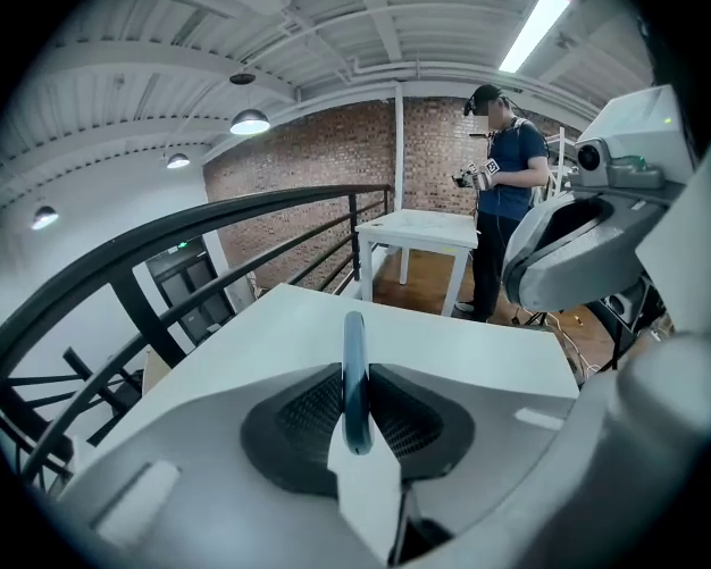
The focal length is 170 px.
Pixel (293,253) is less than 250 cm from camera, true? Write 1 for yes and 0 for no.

0

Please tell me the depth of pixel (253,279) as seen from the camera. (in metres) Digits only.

5.393

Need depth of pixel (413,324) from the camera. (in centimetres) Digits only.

28.9

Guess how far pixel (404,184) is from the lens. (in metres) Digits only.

2.541

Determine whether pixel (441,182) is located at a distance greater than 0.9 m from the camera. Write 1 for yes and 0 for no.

1

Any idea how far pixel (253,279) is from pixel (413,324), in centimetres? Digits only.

623.9

